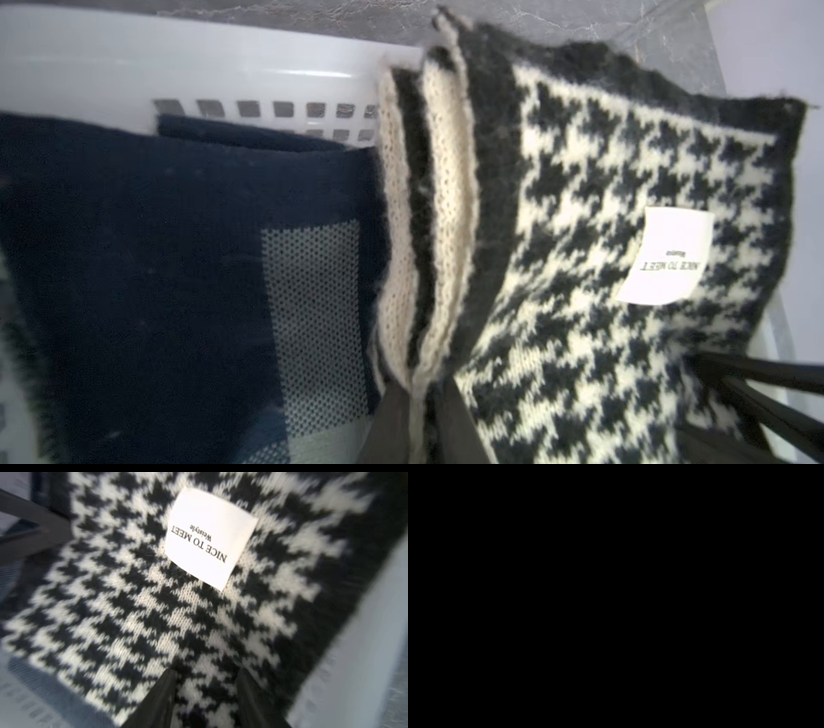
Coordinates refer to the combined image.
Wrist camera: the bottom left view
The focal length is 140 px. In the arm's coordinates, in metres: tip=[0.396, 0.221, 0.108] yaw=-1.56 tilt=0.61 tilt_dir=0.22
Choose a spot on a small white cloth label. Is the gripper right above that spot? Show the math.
Small white cloth label: at (210, 538)
Going straight down, the gripper lands at: (204, 680)
Offset right in the image ≈ 0.006 m
Offset up in the image ≈ 0.079 m
Image right, in the arm's axes = (cos(yaw), sin(yaw)) = (cos(-1.56), sin(-1.56)) = (0.011, -1.000)
Image up, in the arm's axes = (-sin(yaw), cos(yaw)) = (1.000, 0.011)
Move = offset right · image right + offset up · image up = 0.006 · (0.011, -1.000) + 0.079 · (1.000, 0.011) = (0.079, -0.005) m
Target = tip + move = (0.396, 0.221) + (0.079, -0.005) = (0.475, 0.216) m
Length of the move = √(0.079² + (-0.005)²) = 0.079 m
Lined up (within 0.02 m)? 0.079 ≥ 0.02, so no
